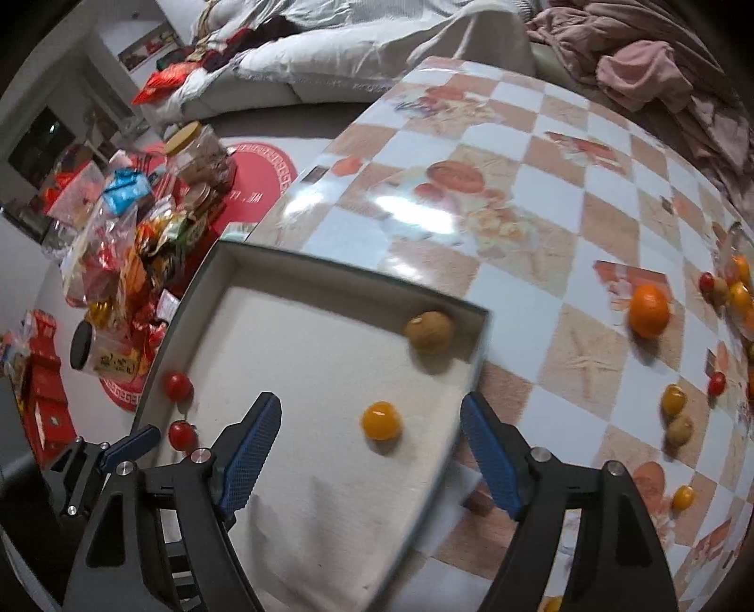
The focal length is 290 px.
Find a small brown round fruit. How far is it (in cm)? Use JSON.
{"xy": [430, 330], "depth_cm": 15.8}
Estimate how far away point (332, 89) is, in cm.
90.6
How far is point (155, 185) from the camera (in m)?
0.58
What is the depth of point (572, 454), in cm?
13.4
